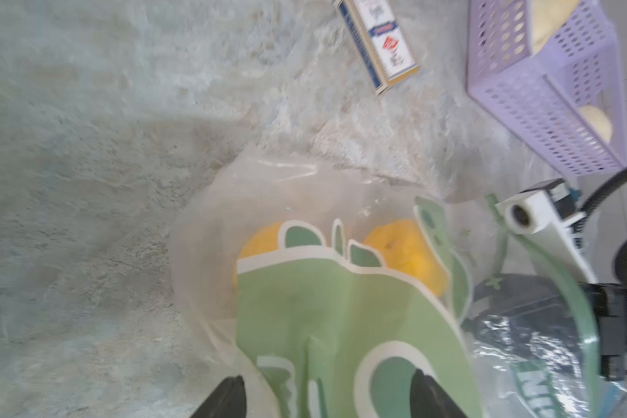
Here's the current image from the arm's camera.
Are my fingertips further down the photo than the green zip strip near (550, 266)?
yes
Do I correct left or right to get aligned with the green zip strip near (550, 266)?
right
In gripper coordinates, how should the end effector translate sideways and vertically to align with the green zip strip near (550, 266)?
right by 17.6 cm; down by 4.8 cm
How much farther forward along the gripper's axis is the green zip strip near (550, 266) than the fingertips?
about 12.8 cm
